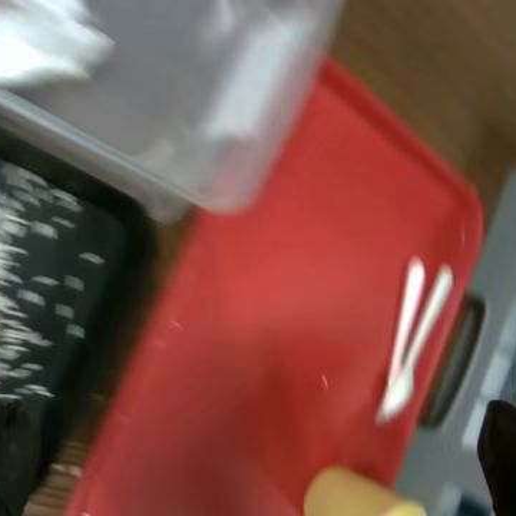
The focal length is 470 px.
In the pointing direction, the distance still to close between the jaws and the red tray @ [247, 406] is 210 millimetres.
Centering the tool tip on the red tray calls for a sideways translation of 9 millimetres to the left.
